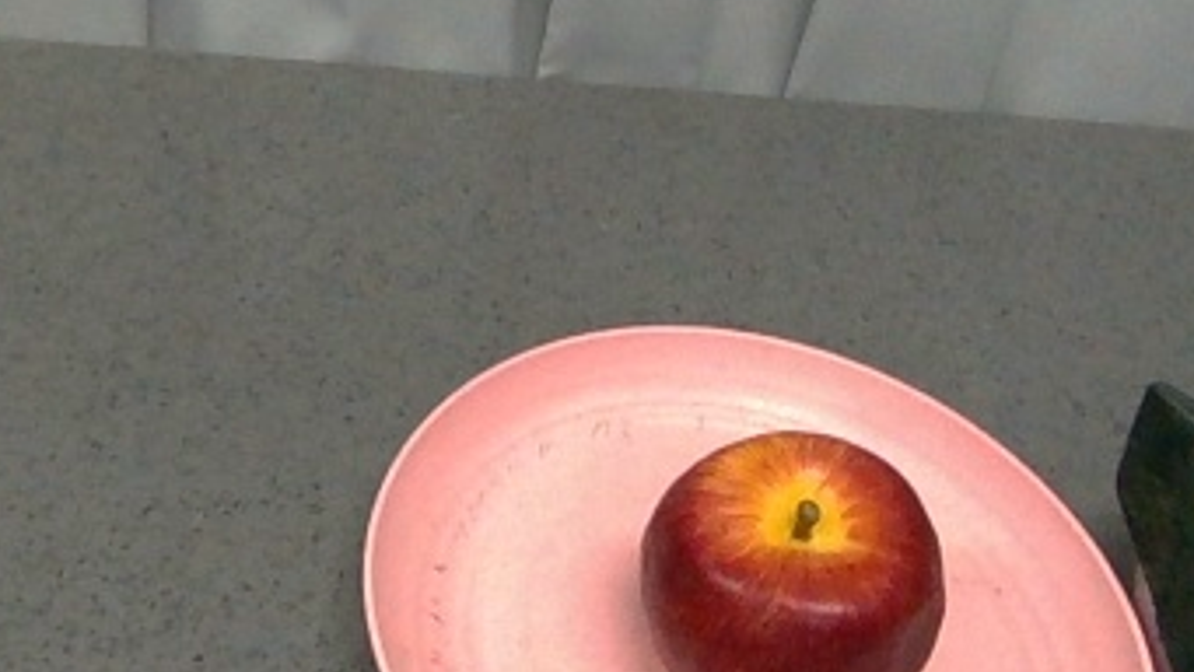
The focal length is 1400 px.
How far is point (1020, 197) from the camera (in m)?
0.651
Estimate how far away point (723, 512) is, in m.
0.375
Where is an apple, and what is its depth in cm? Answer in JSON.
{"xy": [793, 558], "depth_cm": 36.3}
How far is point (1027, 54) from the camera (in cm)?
69.7
